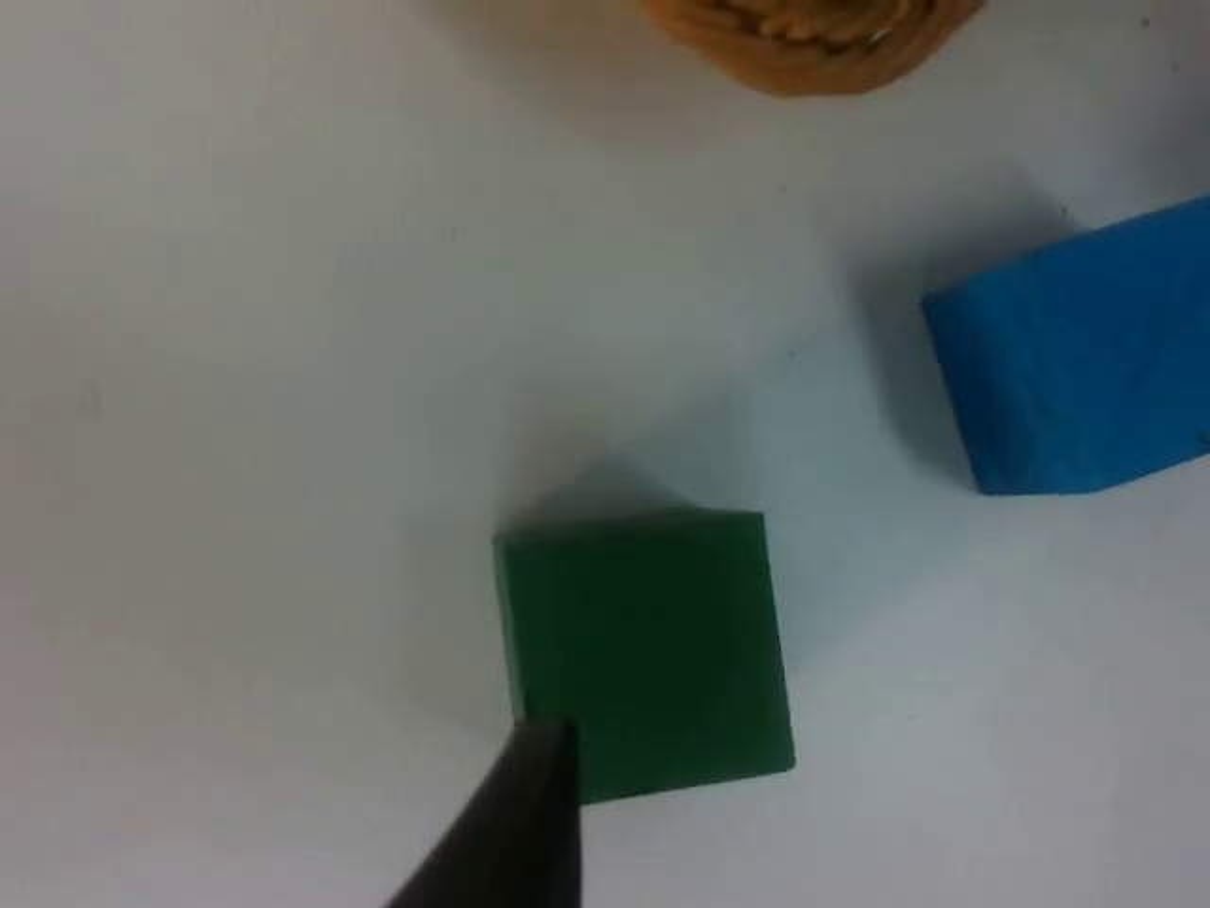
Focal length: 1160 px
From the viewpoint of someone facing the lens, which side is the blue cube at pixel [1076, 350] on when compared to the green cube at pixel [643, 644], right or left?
left
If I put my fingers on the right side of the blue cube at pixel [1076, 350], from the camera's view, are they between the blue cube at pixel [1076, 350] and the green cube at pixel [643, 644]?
no
